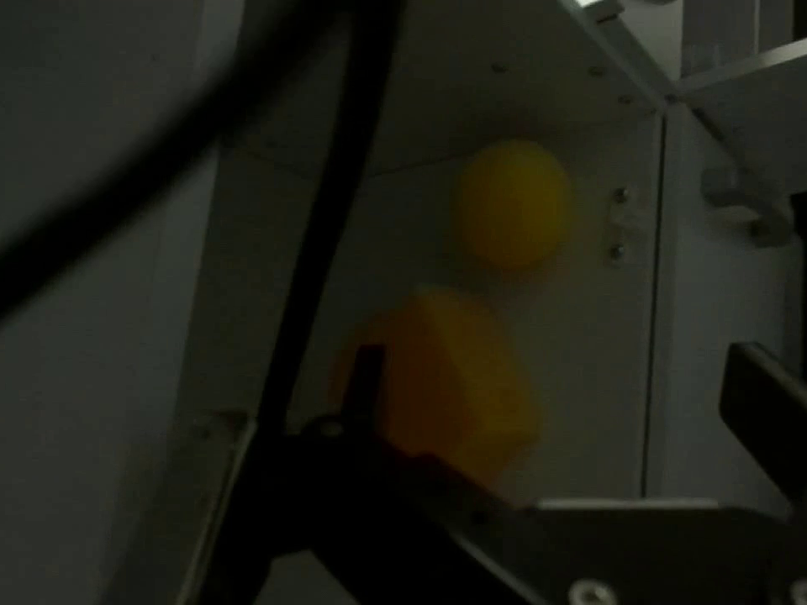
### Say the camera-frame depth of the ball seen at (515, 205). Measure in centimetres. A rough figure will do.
33cm

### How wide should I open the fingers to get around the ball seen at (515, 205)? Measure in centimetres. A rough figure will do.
7cm

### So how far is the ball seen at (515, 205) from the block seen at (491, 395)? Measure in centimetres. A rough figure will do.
10cm

